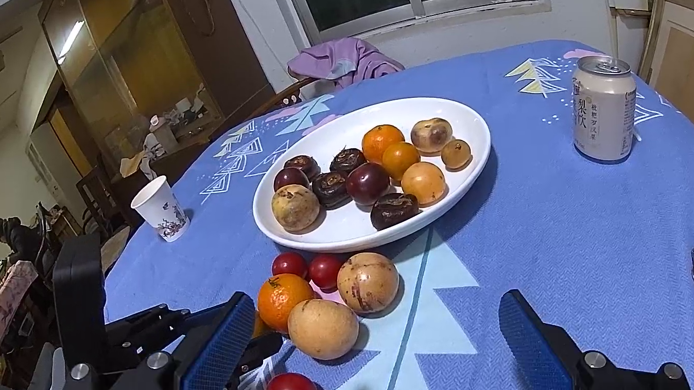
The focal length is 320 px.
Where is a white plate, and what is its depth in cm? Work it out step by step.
Location: (343, 230)
Edges: (255, 221), (489, 131)
Span in pixels = √((489 - 255)² + (221 - 131)²) = 251 px
Actual span ≈ 24.3 cm
Depth = focal length × actual span / span in pixels = 320 × 24.3 / 251 = 31.0 cm
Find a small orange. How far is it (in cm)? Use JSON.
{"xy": [283, 290], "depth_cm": 21.4}
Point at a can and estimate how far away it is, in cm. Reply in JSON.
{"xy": [603, 82], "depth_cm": 20.2}
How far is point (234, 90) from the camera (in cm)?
124.3
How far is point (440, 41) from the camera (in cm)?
123.1
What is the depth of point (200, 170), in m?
0.597
